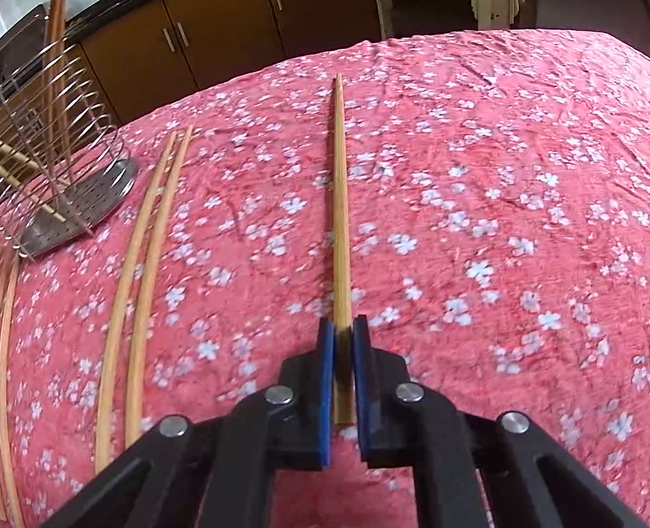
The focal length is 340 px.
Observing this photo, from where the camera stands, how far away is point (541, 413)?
0.094 metres

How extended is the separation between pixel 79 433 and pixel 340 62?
0.337 metres

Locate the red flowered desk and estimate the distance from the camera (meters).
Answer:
(539, 193), 0.148 meters

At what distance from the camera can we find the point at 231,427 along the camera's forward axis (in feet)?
0.225

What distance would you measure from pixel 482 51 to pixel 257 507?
366 millimetres

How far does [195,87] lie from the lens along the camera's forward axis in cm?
114.8

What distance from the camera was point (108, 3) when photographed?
104.2cm

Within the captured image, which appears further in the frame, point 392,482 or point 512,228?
point 512,228

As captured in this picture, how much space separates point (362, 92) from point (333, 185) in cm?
10.7

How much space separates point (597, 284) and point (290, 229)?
0.147 meters

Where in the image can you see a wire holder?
(49,148)

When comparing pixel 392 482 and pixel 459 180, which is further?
pixel 459 180

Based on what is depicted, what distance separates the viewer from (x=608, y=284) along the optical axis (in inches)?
4.41

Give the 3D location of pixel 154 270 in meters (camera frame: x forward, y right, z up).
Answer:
(0.165, -0.090, -0.004)

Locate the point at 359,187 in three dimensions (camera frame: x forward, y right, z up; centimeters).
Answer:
(17.4, 1.8, 4.0)

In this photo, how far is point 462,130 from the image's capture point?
0.189m

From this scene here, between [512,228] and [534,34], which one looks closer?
[512,228]

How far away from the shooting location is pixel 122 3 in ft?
2.716

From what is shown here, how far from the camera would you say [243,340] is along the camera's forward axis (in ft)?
0.445
